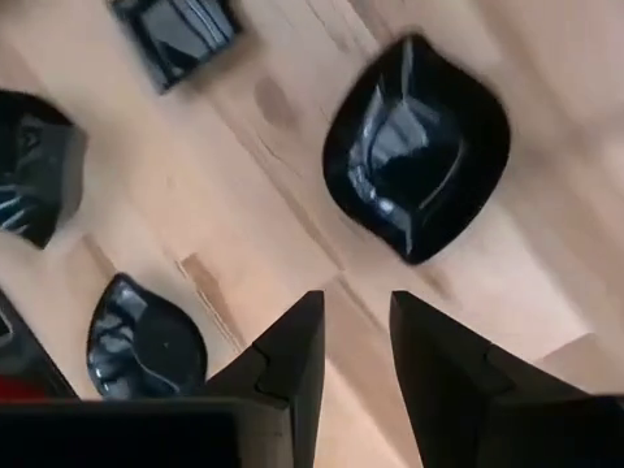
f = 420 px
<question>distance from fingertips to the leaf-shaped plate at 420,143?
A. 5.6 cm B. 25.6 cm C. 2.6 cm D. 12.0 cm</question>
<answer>D</answer>
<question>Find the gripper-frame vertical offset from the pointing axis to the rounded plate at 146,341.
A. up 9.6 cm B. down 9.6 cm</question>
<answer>B</answer>
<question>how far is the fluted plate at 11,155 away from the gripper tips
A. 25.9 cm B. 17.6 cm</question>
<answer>A</answer>
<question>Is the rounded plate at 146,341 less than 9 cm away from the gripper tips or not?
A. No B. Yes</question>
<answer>A</answer>
